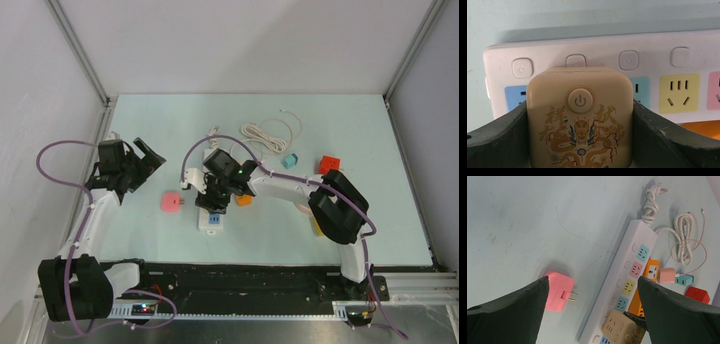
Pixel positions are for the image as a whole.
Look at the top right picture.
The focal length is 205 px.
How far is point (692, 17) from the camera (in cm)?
18.2
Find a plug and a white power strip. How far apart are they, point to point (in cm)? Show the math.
Plug: pixel (580, 121), depth ≈ 10.5 cm
White power strip: pixel (682, 55), depth ≈ 15.9 cm
Offset across the image ≈ 8.9 cm
Depth offset = 15.9 - 10.5 = 5.4 cm
Straight-line distance = sqrt(offset across the image^2 + depth offset^2) = sqrt(8.9^2 + 5.4^2) = 10.4 cm
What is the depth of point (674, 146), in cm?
6.4
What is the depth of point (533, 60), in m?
0.16
